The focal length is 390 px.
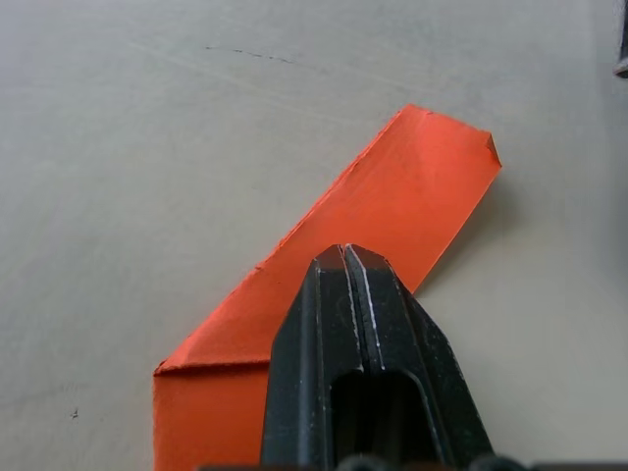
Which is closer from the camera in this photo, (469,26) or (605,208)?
(605,208)

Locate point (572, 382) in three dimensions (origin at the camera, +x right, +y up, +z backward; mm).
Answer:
(65, -37, -96)

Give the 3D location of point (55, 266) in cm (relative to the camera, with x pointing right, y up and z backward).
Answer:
(-6.5, -0.8, -9.6)

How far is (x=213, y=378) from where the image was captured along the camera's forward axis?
0.269 ft

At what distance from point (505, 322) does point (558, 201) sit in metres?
0.050

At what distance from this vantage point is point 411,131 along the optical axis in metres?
0.124

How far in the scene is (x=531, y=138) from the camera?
0.138 m

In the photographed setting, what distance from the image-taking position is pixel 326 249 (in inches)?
3.98

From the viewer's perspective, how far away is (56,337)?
0.288ft

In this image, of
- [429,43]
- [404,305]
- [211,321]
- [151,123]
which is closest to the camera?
[404,305]

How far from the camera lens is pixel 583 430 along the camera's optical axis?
90 millimetres

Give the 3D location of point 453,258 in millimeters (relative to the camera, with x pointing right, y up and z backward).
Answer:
(40, -7, -111)

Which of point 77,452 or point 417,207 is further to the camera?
point 417,207

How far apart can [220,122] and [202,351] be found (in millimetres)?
72

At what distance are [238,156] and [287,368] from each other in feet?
0.242

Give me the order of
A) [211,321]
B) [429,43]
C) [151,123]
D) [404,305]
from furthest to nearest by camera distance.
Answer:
[429,43] → [151,123] → [211,321] → [404,305]

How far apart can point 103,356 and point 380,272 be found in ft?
0.213

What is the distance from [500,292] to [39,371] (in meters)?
0.116

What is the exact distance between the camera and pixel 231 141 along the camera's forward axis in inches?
4.72

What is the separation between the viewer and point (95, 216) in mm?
103

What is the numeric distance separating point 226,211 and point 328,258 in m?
0.035

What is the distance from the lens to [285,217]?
4.34 inches

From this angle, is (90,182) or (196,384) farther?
(90,182)
